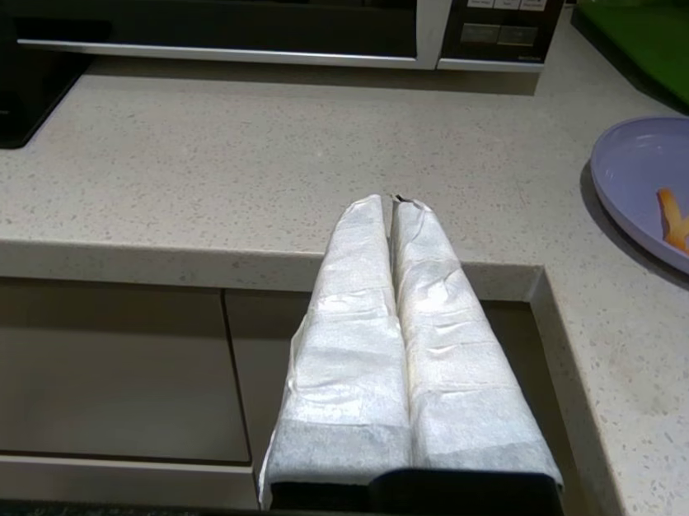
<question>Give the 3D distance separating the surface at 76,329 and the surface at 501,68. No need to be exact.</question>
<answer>Approximately 427 millimeters.</answer>
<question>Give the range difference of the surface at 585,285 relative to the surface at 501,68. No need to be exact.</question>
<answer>Approximately -130 millimeters.</answer>
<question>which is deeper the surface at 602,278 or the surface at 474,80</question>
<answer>The surface at 474,80.</answer>
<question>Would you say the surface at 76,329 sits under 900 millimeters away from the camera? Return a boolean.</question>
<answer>True</answer>
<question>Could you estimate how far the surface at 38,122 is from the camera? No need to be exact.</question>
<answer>Approximately 428 millimeters.</answer>
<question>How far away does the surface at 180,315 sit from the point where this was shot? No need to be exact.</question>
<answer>Approximately 401 millimeters.</answer>
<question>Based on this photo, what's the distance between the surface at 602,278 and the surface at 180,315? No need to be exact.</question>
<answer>Approximately 299 millimeters.</answer>
